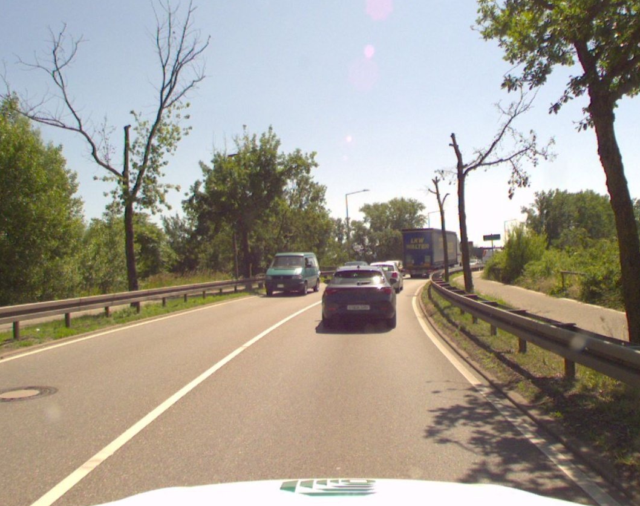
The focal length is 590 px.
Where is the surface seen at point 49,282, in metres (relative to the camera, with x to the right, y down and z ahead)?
(-9.88, 1.09, 21.34)

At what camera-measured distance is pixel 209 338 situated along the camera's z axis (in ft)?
39.5

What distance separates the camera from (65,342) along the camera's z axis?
11.6 metres

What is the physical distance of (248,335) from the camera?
1235 cm

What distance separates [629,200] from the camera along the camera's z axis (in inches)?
266

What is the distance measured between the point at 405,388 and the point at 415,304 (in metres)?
13.4

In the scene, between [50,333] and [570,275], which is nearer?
[50,333]

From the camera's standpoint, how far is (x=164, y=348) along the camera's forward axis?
10.6 metres

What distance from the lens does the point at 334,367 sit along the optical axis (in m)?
8.53

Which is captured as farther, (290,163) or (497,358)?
(290,163)

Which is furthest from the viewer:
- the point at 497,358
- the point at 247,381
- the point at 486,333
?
the point at 486,333

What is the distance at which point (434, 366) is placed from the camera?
8.48m

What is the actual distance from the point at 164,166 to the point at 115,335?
26.9ft

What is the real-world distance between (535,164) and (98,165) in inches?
533

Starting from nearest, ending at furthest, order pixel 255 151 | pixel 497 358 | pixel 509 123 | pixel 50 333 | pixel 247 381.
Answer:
pixel 247 381
pixel 497 358
pixel 50 333
pixel 509 123
pixel 255 151

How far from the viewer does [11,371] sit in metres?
8.55

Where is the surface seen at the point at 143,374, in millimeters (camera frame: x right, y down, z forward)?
(-2506, 1683, 8220)

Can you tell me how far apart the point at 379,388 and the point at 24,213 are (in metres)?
16.7

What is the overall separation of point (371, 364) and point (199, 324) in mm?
7050

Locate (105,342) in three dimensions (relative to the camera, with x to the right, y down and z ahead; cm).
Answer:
(-427, 176, 1159)

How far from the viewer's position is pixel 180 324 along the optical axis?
589 inches

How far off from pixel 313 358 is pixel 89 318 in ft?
30.3

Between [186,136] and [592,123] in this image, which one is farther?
[186,136]
